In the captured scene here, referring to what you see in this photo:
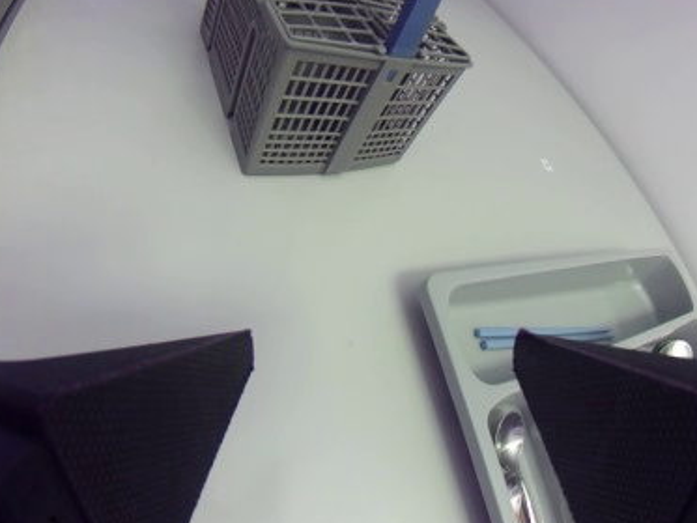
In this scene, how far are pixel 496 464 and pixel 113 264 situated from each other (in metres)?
0.255

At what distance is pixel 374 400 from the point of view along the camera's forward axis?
0.820 ft

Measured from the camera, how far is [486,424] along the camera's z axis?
230 mm

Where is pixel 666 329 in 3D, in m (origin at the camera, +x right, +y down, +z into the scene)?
(0.300, 0.072, 0.320)

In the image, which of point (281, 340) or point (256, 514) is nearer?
point (256, 514)

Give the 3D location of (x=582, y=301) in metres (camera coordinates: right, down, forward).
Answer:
(0.227, 0.043, 0.371)

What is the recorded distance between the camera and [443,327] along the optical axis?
0.258 meters

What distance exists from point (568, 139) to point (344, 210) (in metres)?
0.441

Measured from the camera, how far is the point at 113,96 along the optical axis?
0.951 feet

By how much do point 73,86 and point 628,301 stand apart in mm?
595

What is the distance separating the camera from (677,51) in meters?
0.482

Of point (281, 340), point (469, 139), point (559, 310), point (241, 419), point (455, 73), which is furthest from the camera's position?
point (469, 139)

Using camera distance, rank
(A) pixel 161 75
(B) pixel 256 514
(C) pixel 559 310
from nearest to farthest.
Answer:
1. (B) pixel 256 514
2. (A) pixel 161 75
3. (C) pixel 559 310

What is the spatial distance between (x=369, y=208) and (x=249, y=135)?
0.359 ft

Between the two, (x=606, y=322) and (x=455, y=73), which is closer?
(x=455, y=73)

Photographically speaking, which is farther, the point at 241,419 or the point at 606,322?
the point at 606,322

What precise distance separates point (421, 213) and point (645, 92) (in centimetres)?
55.1

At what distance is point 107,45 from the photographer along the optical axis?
0.314 m

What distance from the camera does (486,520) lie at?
0.748 feet

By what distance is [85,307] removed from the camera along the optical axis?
0.210 m

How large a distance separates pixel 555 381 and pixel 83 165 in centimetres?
30.2

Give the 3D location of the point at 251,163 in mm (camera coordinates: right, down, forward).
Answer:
(-69, -68, 288)

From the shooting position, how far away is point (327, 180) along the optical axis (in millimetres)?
330
